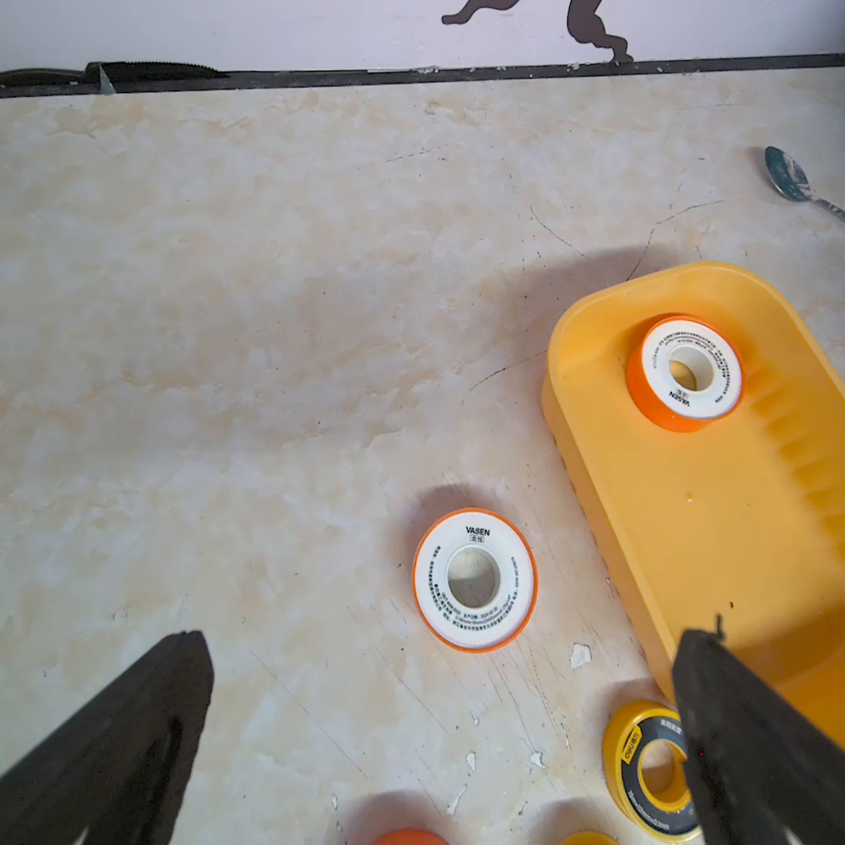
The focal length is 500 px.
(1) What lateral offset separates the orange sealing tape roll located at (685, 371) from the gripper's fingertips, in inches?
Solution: 7.0 right
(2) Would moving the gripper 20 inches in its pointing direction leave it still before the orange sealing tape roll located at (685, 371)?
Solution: Nope.
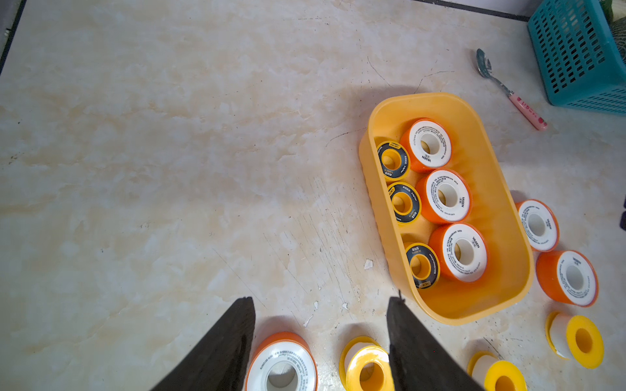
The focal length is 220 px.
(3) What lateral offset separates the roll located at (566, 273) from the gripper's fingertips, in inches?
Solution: 13.8 right
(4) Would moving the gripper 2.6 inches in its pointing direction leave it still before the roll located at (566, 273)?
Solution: Yep.
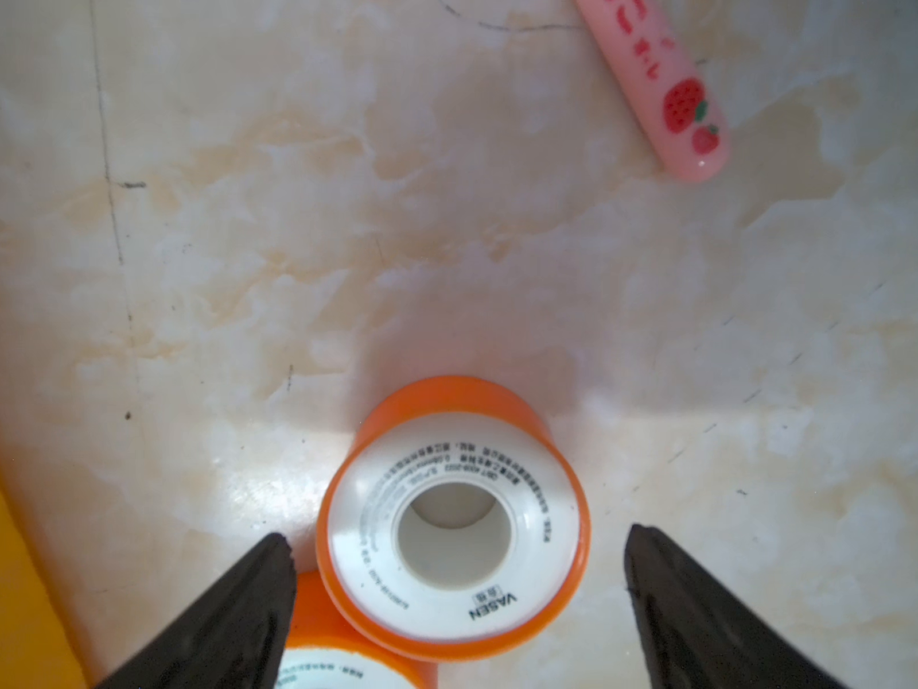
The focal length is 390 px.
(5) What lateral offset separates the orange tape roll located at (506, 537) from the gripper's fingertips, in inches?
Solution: 0.5 right
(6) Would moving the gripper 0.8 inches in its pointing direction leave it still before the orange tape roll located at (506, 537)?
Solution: Nope.
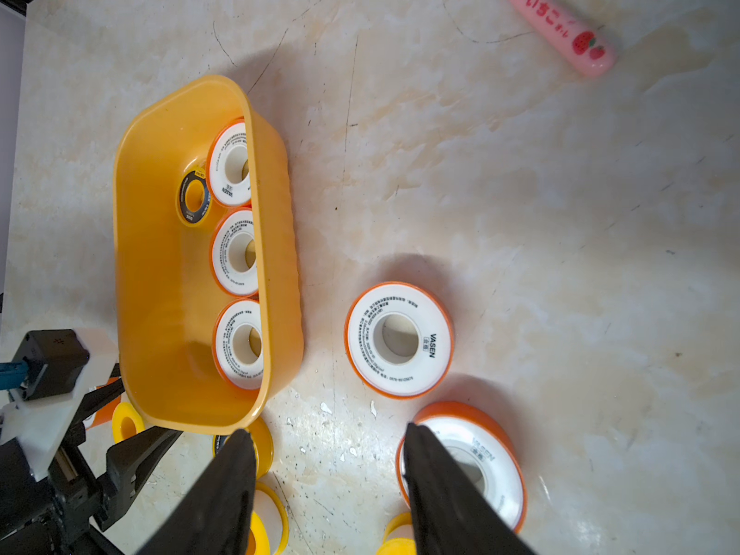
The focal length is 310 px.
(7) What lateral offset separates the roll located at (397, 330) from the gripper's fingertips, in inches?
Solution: 1.9 right
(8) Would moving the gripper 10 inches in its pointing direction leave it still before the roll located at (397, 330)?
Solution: Nope.
